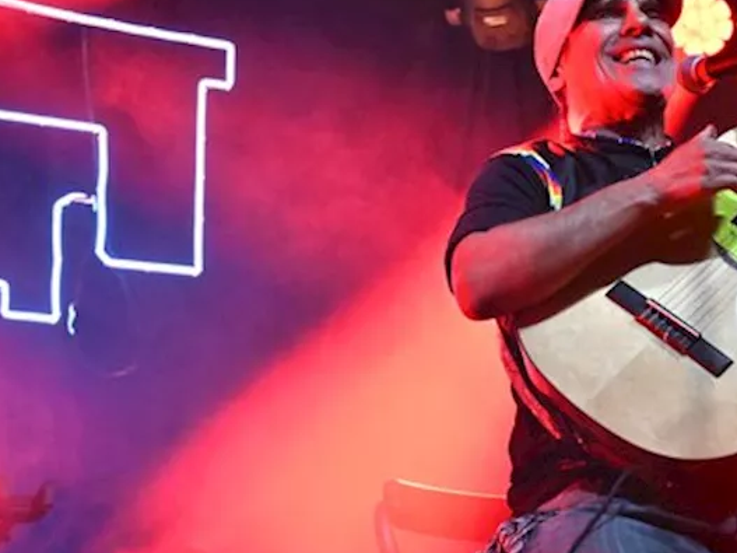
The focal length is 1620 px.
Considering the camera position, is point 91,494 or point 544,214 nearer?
point 544,214

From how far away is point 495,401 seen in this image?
6793 mm

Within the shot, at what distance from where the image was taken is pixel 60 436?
19.4 ft

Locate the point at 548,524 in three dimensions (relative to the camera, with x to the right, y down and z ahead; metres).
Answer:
(0.37, 0.50, 3.30)

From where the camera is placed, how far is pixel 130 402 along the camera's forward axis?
19.9 feet

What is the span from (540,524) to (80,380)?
9.92 ft

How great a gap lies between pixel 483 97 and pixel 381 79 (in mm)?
485

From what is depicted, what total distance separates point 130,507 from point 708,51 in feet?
10.1

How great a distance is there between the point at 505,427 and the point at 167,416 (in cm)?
147

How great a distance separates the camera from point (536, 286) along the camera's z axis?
3360 mm

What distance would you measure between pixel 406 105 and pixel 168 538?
211 centimetres

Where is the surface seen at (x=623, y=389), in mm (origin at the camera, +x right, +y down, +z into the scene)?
(521, 232, 3314)

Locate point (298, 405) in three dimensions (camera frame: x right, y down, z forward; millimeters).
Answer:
(-270, 498, 6352)

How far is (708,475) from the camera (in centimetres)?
326

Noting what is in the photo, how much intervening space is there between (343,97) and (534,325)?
3.50m

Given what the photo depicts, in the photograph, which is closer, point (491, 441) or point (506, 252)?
point (506, 252)

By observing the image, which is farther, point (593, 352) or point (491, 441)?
point (491, 441)

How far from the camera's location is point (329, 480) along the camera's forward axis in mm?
6306

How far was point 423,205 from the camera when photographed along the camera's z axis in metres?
6.85

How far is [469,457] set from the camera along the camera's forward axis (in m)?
6.66

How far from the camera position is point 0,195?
602 cm
